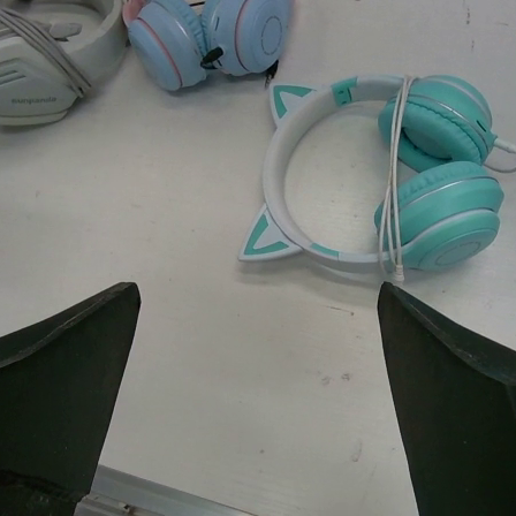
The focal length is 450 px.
Sliding the ear cup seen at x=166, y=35 straight sideways in the image until it meets the headset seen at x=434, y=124, which direction would it travel: left or right?
A. left
B. right
B.
Would a computed width ratio of the ear cup over the headset above one be a mistake?
A. yes
B. no
A.
Dragging a cursor across the photo from the right edge to the left edge, which would it pass first, the headset or the ear cup?
A. the ear cup
B. the headset
B.
Suppose the ear cup and the headset traded containers that were each made to measure. Which would end up with spare room, the ear cup or the headset?
A. the ear cup
B. the headset
A.
If you crop this photo from the bottom edge upward, is the headphones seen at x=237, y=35 the last of the two to be cut away, compared with the headset?
A. no
B. yes
B.
